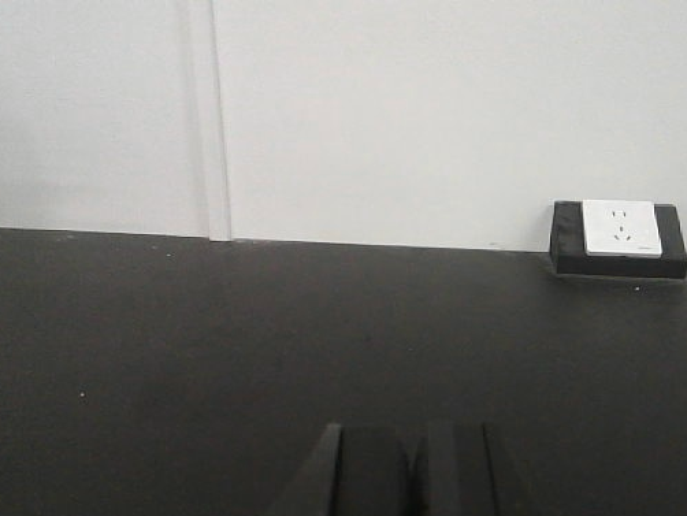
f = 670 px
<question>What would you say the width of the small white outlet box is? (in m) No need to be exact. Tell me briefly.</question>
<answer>0.09 metres or so.</answer>
